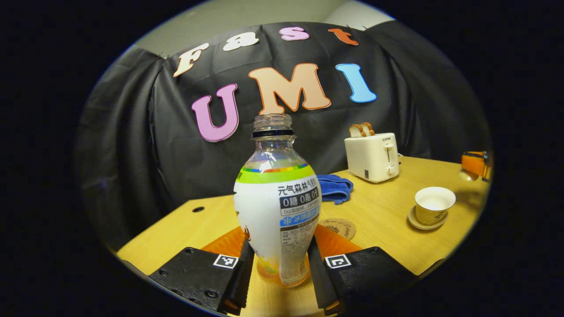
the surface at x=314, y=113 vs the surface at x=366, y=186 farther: The surface at x=314, y=113
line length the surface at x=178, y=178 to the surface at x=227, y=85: 625 millimeters
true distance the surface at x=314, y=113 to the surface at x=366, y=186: 460 millimeters
